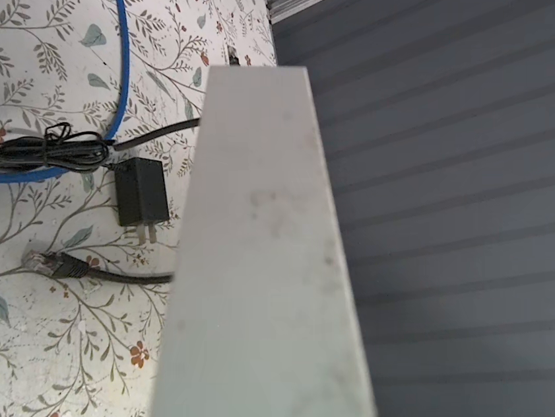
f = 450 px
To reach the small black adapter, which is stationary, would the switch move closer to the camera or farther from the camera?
Farther
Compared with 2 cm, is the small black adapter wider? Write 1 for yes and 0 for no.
1
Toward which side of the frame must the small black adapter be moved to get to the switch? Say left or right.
Right
